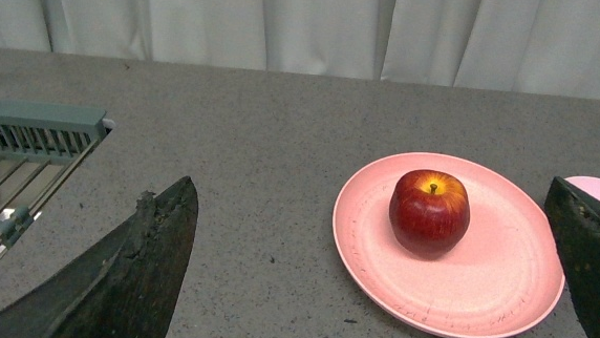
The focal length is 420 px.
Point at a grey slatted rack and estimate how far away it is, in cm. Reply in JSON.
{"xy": [43, 140], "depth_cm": 62.4}
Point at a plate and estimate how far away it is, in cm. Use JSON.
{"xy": [495, 286], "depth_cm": 39.5}
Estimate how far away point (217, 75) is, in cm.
72.8
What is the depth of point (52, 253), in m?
0.414
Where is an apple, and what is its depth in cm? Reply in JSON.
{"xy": [430, 202], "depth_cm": 38.1}
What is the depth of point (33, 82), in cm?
68.8
